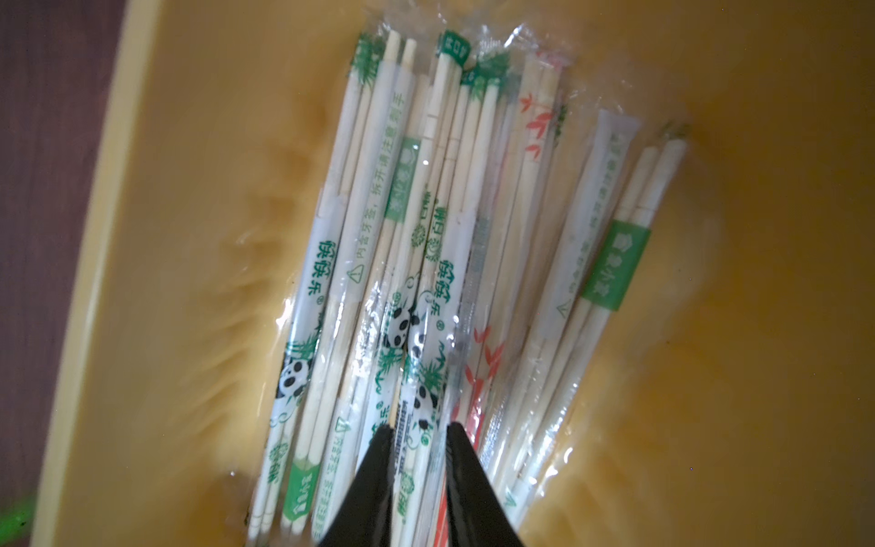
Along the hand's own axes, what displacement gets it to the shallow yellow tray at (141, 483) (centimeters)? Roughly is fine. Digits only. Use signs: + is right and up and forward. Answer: (-9, -1, 0)
